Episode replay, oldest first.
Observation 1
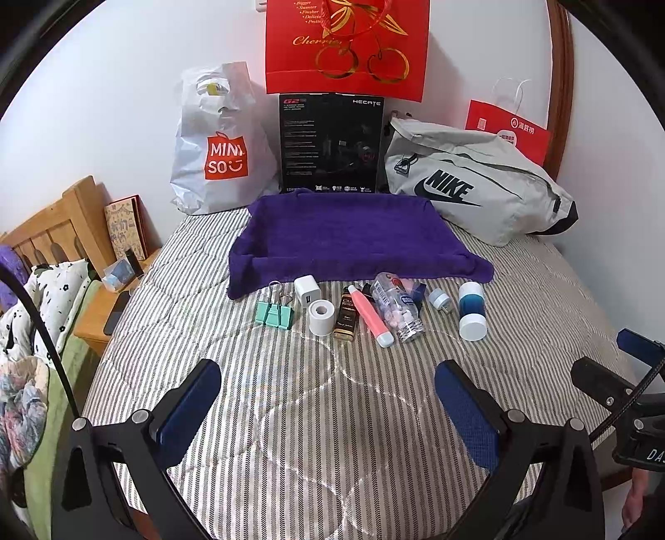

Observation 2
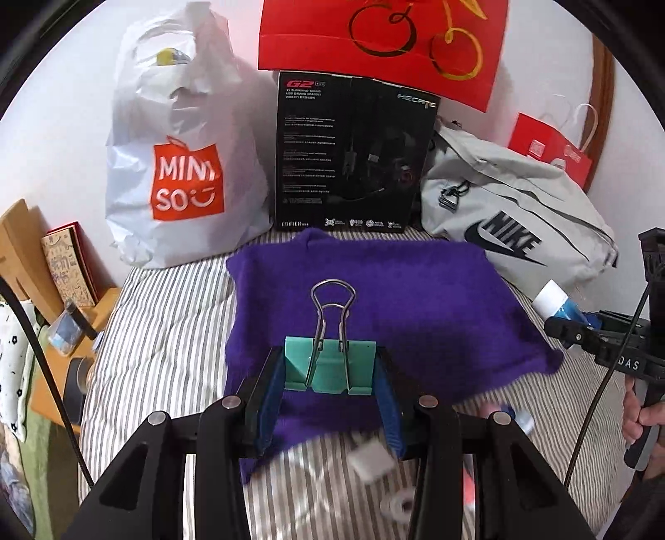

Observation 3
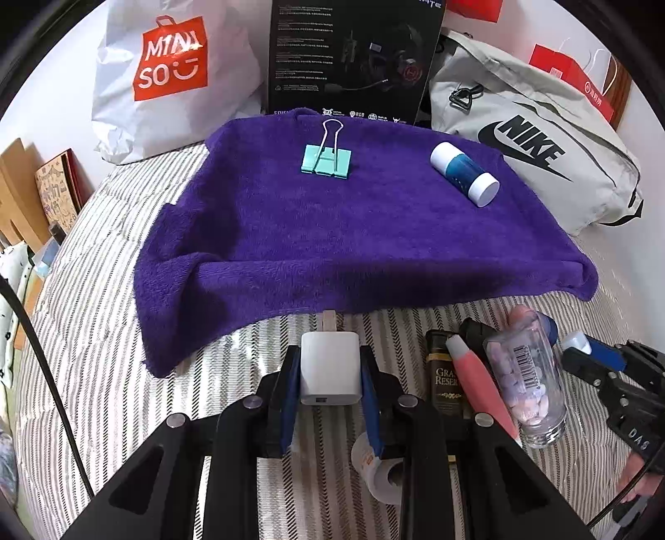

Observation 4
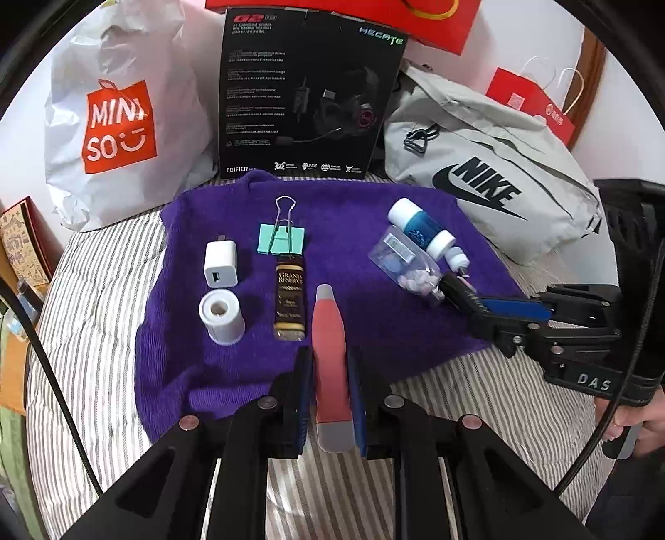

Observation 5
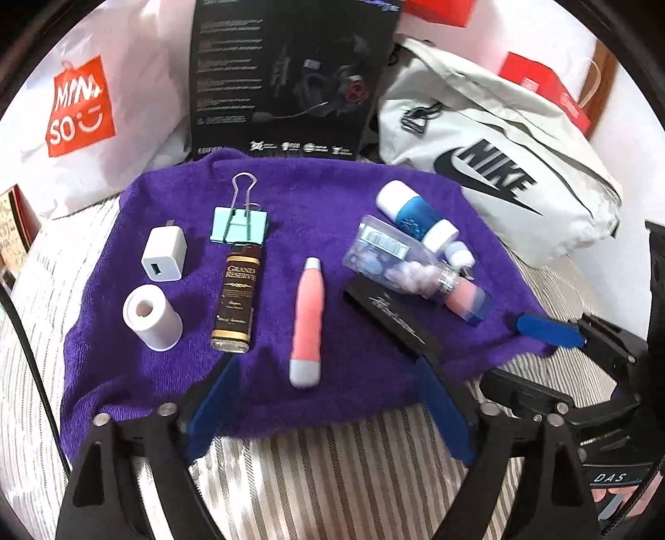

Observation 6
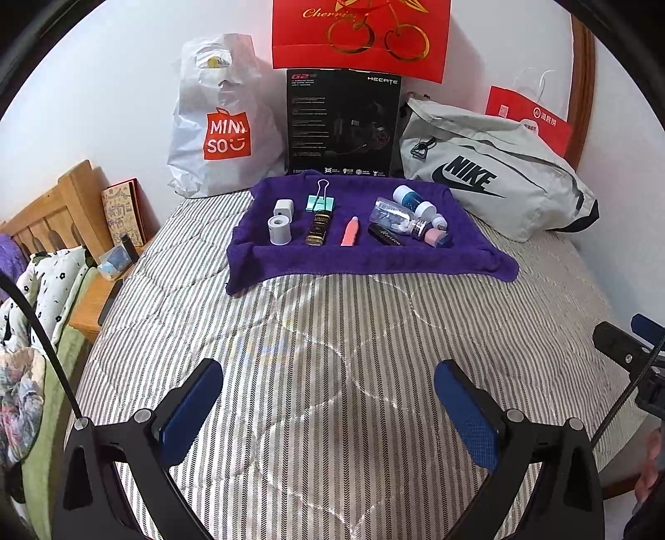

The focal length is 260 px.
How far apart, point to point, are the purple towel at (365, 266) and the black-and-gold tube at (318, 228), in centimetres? 9.5 cm
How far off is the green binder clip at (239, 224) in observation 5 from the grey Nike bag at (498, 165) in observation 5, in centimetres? 27.7 cm
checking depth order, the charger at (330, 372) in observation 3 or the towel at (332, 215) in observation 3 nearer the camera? The charger
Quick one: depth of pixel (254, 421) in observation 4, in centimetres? 6.8 cm
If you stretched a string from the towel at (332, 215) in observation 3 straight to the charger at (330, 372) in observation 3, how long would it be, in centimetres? 12.3 cm
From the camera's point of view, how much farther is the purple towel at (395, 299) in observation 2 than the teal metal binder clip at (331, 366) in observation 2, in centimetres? 19.0 cm
